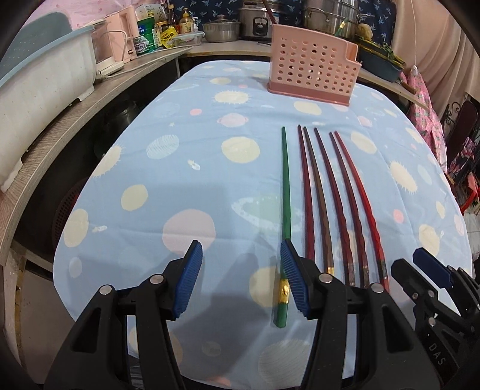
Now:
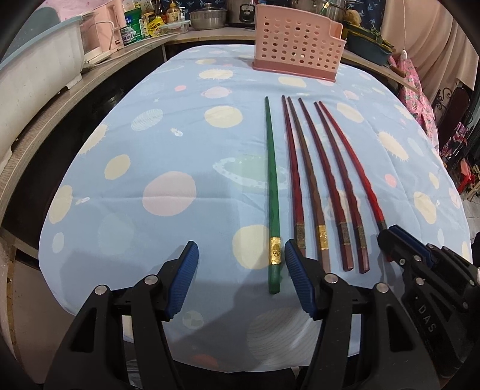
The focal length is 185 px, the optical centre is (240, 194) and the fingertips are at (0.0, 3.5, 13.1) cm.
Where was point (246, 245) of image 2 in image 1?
[261, 287]
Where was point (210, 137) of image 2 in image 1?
[228, 174]
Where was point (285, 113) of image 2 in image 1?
[301, 146]
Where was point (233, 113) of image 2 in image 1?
[250, 146]
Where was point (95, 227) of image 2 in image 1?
[114, 258]
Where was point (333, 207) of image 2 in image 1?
[342, 248]
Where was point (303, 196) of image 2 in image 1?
[315, 238]
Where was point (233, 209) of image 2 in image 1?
[251, 251]
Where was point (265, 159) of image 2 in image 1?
[281, 200]
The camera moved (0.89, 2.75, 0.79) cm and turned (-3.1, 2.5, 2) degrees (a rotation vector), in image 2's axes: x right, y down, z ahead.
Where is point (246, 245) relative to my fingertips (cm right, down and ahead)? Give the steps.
Same point in image 1: (261, 287)
Lens distortion: too large to triangulate
Estimated depth ≈ 12.8 cm
Right of the camera ≈ 0.4 cm
Down from the camera ≈ 3.7 cm
Offset = (right, down, depth) − fingertips = (0.4, 3.7, 12.8) − (0.0, 3.5, 13.1) = (0.4, 0.2, -0.3) cm
Is that point where the fingertips would close? yes
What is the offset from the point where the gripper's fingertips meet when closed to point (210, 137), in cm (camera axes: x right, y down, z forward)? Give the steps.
Same point in image 1: (228, 174)
Lens distortion: too large to triangulate
Estimated depth ≈ 18.5 cm
Right of the camera ≈ -3.1 cm
Down from the camera ≈ -5.9 cm
Offset = (right, down, depth) − fingertips = (-3.1, -5.9, 18.5) − (0.0, 3.5, 13.1) = (-3.1, -9.4, 5.4) cm
Is that point where the fingertips would close? no
